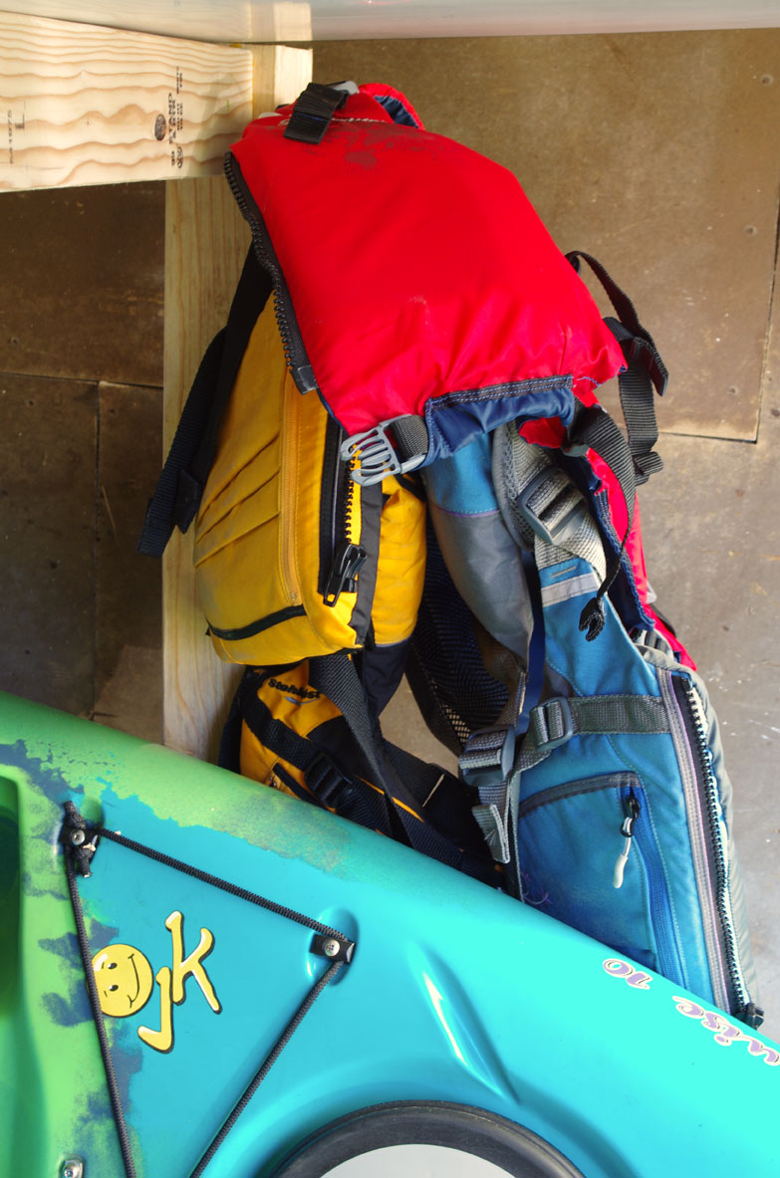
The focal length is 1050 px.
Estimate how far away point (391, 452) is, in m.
0.660
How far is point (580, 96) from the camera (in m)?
1.003
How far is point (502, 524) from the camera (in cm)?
73.6
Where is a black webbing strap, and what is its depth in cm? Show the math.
Position in the image: (204, 416)
Edges: (152, 555), (256, 256)
Size in pixels = √((256 - 152)² + (555 - 256)²) = 317 px
Actual size ≈ 25.4 cm
Distance from the camera = focal length · actual size / size in pixels = 1050 · 25.4 / 317 = 84.1 cm
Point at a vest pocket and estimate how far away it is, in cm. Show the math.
Position in the image: (600, 861)
Edges: (550, 789), (680, 982)
Size in pixels = √((680 - 550)² + (982 - 789)²) = 233 px
Actual size ≈ 17.1 cm
Distance from the camera = focal length · actual size / size in pixels = 1050 · 17.1 / 233 = 77.1 cm
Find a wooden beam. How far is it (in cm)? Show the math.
Position in the image: (186, 341)
Edges: (180, 747), (257, 46)
Size in pixels = √((257 - 180)² + (747 - 46)²) = 705 px
Actual size ≈ 59.5 cm
Distance from the camera = focal length · actual size / size in pixels = 1050 · 59.5 / 705 = 88.6 cm
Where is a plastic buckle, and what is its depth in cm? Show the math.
Position in the image: (378, 455)
Edges: (342, 449), (422, 463)
Size in pixels = √((422 - 342)² + (463 - 449)²) = 81 px
Actual size ≈ 5.2 cm
Distance from the camera = focal length · actual size / size in pixels = 1050 · 5.2 / 81 = 67.4 cm
